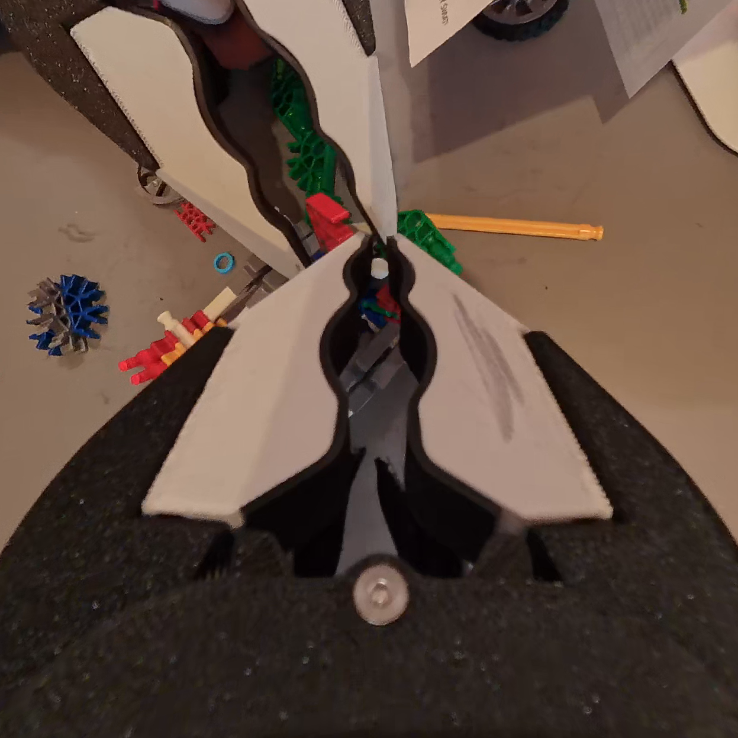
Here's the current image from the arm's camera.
Q1. How far into the scene is the point at (218, 274), counting from the camera in centimetres? Format: JSON
A1. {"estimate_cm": 21.7}

Q2. If I'm looking through this camera, how far away is the point at (109, 109) in centimetres? Format: JSON
A2. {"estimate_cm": 12.6}

Q3. What margin of depth does the point at (686, 249) have over the point at (457, 331) in centimetres? Format: JSON
A3. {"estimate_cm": 7.8}

Q4. Tell me how far into the scene the point at (461, 190) sits, measured from the camera. Use centimetres. Format: JSON
A4. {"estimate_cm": 19.3}

Q5. How long would a straight line from the point at (109, 109) to the point at (461, 190) be in centimetres? Format: JSON
A5. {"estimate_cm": 13.2}

Q6. how far is it the point at (457, 331) to the point at (686, 249)
Use centimetres. Format: JSON
A6. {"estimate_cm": 13.6}

